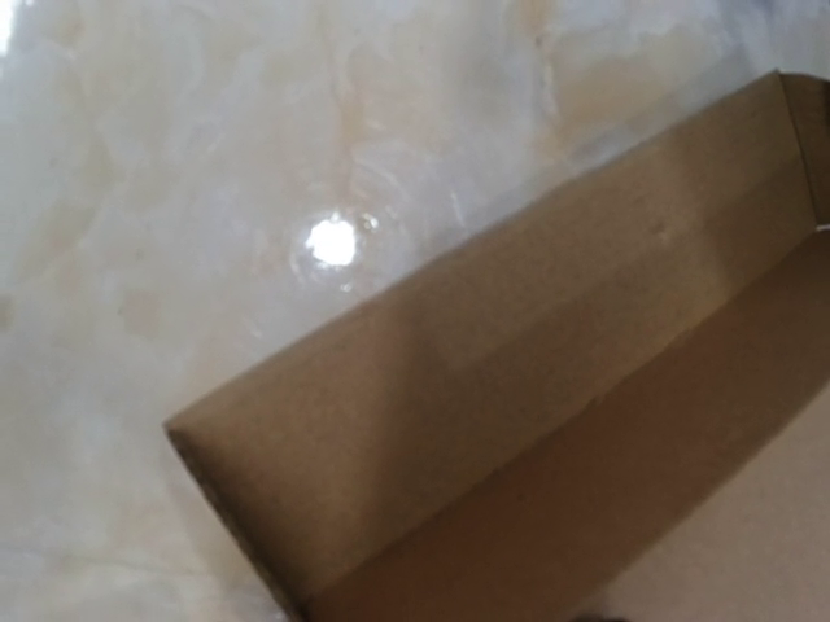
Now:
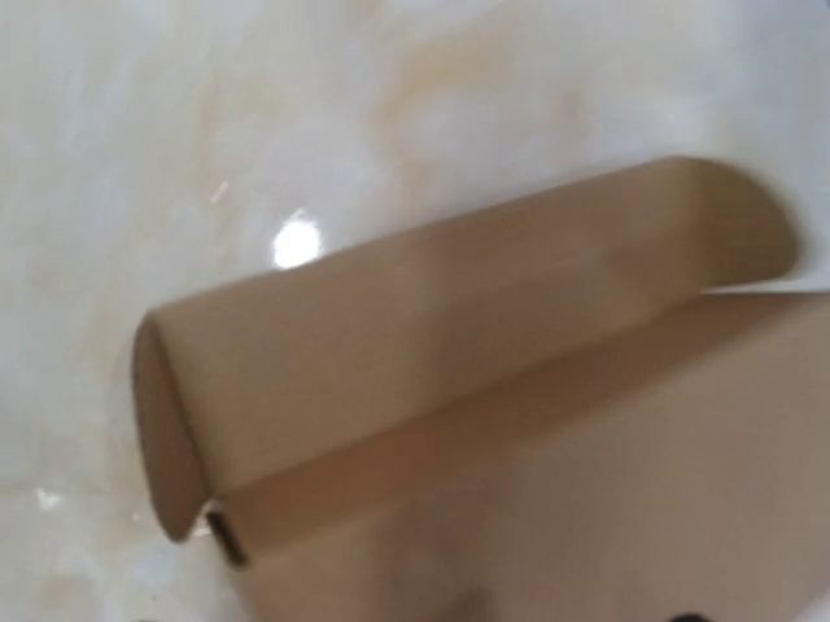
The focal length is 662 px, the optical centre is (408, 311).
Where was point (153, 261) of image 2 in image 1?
[272, 303]
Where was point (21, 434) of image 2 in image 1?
[100, 501]
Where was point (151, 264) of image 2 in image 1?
[269, 307]
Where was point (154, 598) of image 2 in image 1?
out of view
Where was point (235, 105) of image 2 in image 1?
[378, 121]
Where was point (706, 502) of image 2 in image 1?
out of view
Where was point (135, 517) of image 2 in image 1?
[229, 600]
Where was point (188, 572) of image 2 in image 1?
out of view
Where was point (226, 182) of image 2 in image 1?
[363, 213]
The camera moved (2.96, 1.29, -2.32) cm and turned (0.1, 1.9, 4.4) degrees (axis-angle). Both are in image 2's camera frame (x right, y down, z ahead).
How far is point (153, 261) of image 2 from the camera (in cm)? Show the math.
Same point in image 1: (272, 303)
Lens distortion: too large to triangulate
Depth ≈ 15.2 cm
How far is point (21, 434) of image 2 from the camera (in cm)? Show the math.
Same point in image 1: (100, 501)
Lens distortion: too large to triangulate
Depth ≈ 14.0 cm
